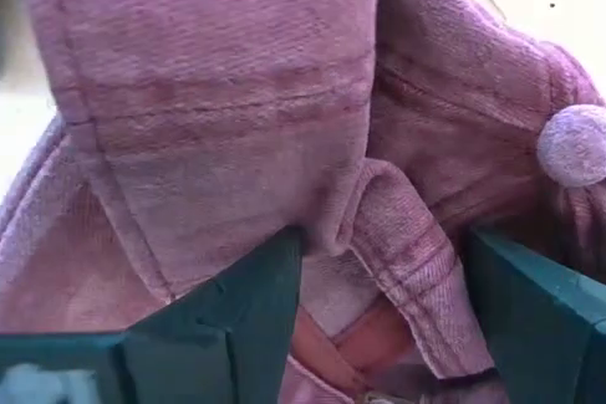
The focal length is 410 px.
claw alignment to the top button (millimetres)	35 right, 34 up
